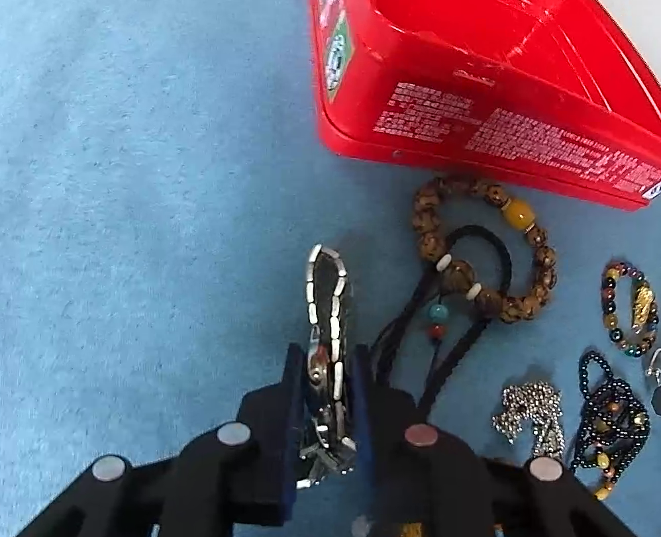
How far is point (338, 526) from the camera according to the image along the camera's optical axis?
8.9 centimetres

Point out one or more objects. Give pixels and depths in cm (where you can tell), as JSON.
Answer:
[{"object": "blue cloth", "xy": [60, 157], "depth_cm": 10.3}, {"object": "silver watch", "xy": [328, 302]}, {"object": "open red tin", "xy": [491, 44], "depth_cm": 21.3}]

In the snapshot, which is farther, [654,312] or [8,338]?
[654,312]

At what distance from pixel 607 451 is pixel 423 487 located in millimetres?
109

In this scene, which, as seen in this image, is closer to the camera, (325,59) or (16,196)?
(16,196)

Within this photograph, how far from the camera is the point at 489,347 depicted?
0.395 feet

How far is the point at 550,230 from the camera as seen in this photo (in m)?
0.15

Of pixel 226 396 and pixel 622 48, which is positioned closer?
pixel 226 396

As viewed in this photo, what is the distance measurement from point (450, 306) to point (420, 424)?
2.01 inches

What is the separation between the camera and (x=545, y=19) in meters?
0.29

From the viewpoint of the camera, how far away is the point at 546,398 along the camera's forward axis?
11.8 centimetres

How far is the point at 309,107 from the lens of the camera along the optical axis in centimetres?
13.9

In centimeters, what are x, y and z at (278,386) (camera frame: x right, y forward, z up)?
(-1.2, 9.3, -2.8)

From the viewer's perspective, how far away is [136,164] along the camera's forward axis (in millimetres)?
110

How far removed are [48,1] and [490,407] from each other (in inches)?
9.93

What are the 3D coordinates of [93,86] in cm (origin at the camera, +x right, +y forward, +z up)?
(-8.4, 11.6, 6.5)

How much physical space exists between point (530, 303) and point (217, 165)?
115mm

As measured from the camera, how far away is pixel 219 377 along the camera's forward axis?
0.308 feet
